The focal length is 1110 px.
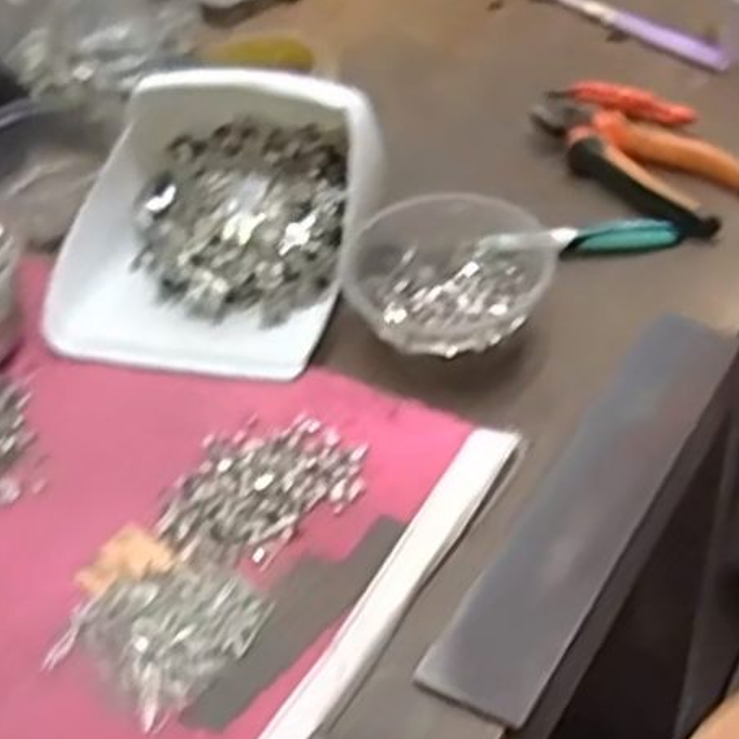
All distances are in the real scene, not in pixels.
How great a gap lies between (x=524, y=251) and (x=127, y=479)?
0.779ft

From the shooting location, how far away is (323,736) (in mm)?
410

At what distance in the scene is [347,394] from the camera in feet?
1.815

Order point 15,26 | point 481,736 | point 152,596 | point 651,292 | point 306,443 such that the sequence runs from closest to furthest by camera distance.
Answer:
1. point 481,736
2. point 152,596
3. point 306,443
4. point 651,292
5. point 15,26

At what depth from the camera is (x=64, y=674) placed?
1.509ft

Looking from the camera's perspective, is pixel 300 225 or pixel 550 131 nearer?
pixel 300 225

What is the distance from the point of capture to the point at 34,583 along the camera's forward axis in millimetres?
495

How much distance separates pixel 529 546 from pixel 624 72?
42.2 cm

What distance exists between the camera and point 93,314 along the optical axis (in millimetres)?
614

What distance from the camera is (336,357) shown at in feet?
1.876

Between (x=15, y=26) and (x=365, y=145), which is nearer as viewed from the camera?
(x=365, y=145)

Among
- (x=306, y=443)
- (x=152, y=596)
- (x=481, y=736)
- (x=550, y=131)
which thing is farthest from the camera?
(x=550, y=131)

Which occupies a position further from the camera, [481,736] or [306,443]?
[306,443]

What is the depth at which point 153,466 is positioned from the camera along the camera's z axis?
0.536 metres

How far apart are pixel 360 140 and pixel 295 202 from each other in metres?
0.049

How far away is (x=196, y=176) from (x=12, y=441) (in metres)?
0.185

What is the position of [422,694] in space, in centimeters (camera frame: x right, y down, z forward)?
(2.2, 13.1, 44.6)

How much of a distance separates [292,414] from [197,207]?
0.496 feet

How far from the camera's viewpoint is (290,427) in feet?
1.771

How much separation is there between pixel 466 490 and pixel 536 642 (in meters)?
0.078

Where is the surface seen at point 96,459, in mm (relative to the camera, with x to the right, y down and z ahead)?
(-129, 44, 544)

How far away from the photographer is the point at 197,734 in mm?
436

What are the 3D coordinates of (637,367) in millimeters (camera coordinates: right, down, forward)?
(135, -1, 551)
